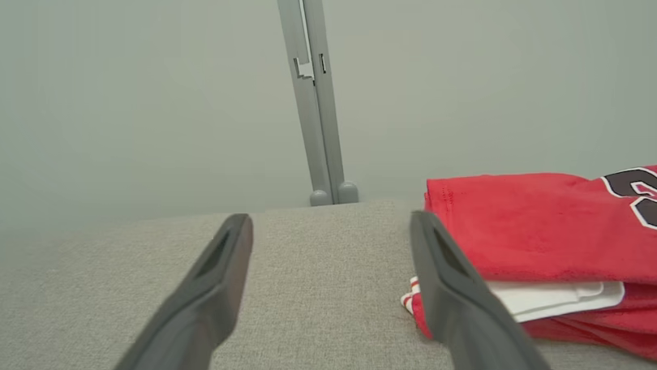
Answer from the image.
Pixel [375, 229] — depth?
416 mm

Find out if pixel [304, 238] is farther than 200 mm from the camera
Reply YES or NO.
YES

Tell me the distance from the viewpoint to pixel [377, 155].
778 mm

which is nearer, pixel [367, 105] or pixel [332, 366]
Pixel [332, 366]

